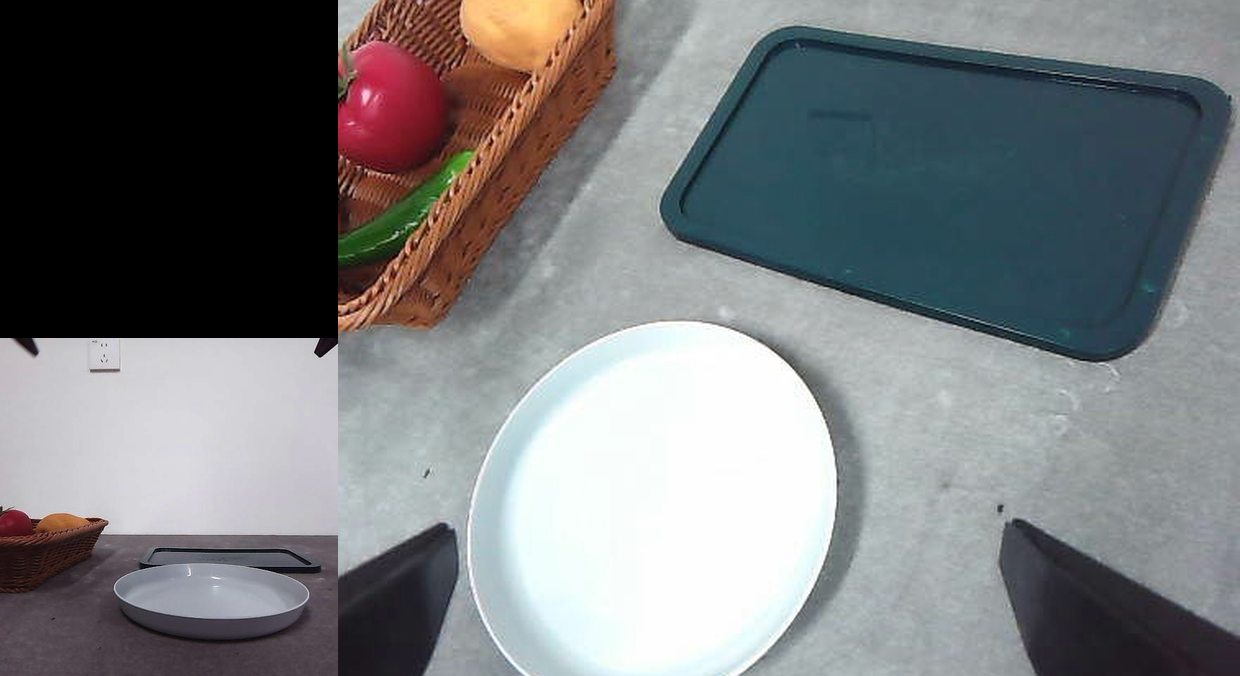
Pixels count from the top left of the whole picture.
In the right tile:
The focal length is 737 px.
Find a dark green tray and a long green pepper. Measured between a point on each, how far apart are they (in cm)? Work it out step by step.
Dark green tray: at (946, 181), depth ≈ 39.0 cm
Long green pepper: at (363, 229), depth ≈ 45.5 cm
Offset across the image ≈ 33.8 cm
Depth offset = 45.5 - 39.0 = 6.5 cm
Distance = √(offset across the image² + depth offset²) = √(33.8² + 6.5²) = 34.4 cm
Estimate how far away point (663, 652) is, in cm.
32.5
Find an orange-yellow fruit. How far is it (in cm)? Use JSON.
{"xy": [521, 17], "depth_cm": 46.4}
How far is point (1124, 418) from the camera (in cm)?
31.6
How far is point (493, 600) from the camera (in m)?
0.349
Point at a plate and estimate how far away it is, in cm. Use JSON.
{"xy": [653, 508], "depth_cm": 35.7}
